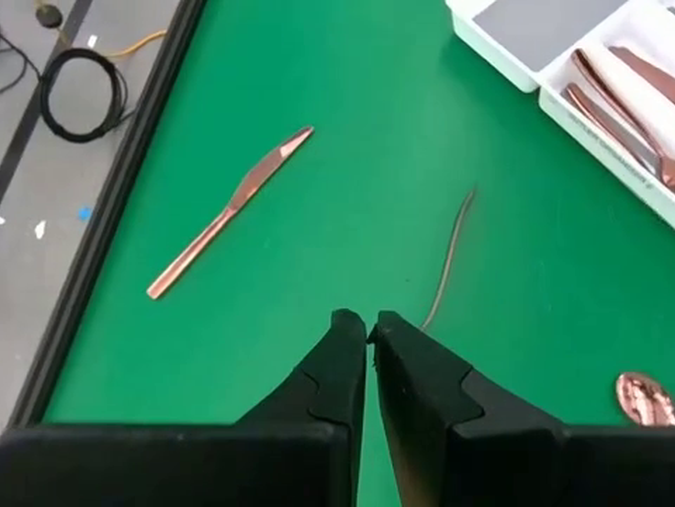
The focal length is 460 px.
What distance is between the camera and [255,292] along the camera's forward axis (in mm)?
426

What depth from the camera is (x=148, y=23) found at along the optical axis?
1628 mm

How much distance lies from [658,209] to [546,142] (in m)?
0.107

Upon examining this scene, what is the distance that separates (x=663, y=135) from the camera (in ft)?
1.247

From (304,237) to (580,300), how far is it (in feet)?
0.804

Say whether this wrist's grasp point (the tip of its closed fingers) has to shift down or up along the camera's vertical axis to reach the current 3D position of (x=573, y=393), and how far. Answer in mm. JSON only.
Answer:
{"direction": "down", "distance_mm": 92}

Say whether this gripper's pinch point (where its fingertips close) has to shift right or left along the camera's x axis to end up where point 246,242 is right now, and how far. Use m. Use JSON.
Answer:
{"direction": "left", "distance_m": 0.096}

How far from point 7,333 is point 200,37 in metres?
1.364

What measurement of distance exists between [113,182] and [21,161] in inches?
56.57

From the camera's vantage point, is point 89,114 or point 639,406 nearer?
point 639,406

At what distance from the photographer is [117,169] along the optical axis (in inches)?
18.34

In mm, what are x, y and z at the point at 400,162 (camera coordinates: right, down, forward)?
(59, -86, 437)

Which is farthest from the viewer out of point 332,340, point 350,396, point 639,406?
point 639,406

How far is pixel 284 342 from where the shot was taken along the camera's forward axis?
1.344 ft

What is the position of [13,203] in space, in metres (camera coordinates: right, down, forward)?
(-1.114, -0.171, 1.533)

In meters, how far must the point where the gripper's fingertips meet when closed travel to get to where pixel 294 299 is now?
0.313

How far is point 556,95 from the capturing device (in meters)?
0.378

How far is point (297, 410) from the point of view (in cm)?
6.1

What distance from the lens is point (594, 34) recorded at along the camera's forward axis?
15.54 inches

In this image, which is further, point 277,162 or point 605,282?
point 277,162

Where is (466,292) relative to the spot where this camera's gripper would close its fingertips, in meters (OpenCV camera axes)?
(0.103, 0.013, 0.287)

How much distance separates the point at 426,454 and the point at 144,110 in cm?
49.8

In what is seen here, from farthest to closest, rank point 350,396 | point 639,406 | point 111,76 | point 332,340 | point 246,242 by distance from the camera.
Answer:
1. point 111,76
2. point 246,242
3. point 639,406
4. point 332,340
5. point 350,396

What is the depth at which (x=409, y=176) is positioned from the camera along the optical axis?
0.432m

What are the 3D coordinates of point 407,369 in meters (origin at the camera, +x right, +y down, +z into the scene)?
(0.012, 0.020, 0.077)

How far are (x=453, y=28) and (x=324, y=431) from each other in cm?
50.6

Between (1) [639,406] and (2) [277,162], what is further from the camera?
(2) [277,162]
